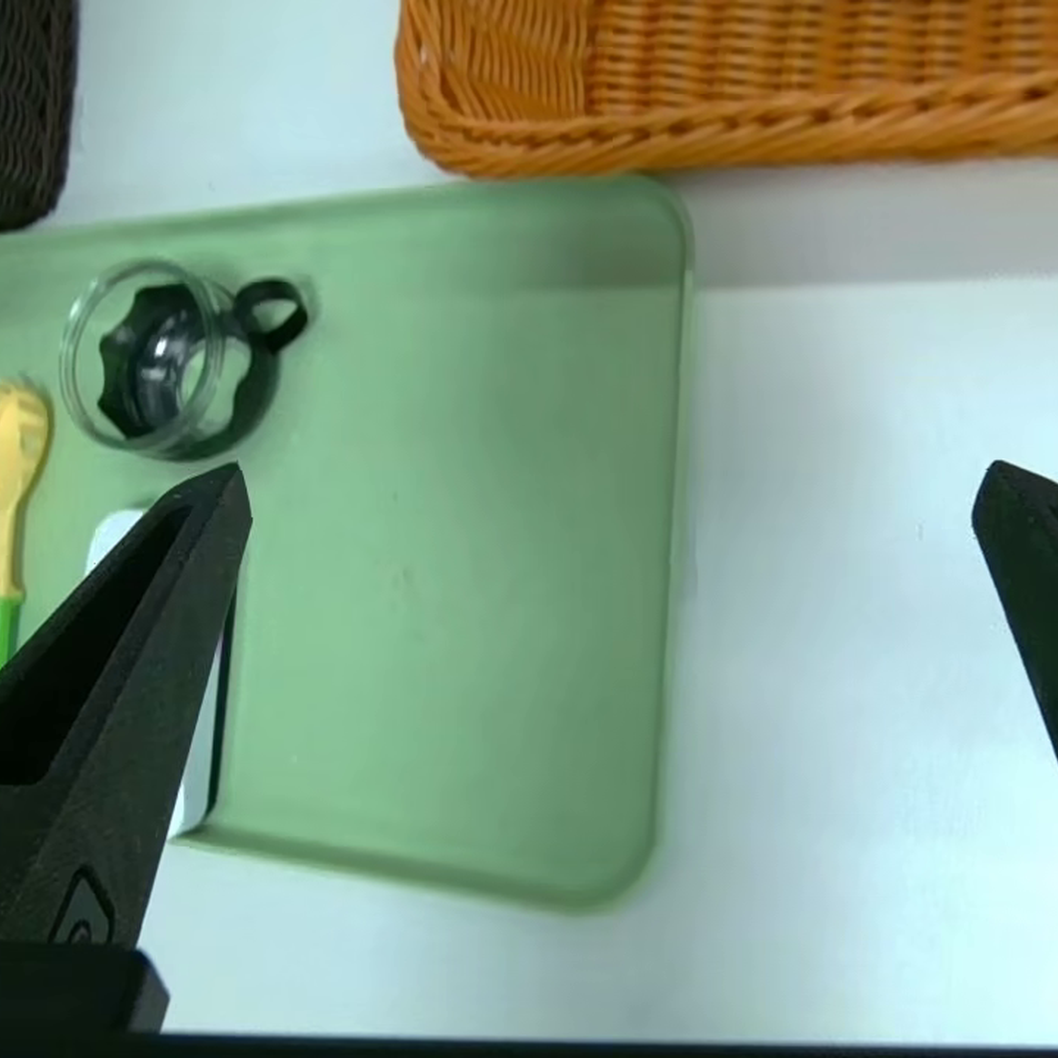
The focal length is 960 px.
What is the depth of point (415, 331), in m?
0.387
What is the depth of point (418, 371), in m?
0.384
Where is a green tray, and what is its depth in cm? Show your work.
Pixel: (463, 453)
Edge pixels: (260, 851), (309, 203)
Apparent size = sqrt((309 - 260)^2 + (851 - 203)^2) = 650 px
True size ≈ 27.1 cm
Depth = focal length * true size / apparent size = 960 * 27.1 / 650 = 40.0 cm
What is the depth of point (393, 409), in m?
0.386
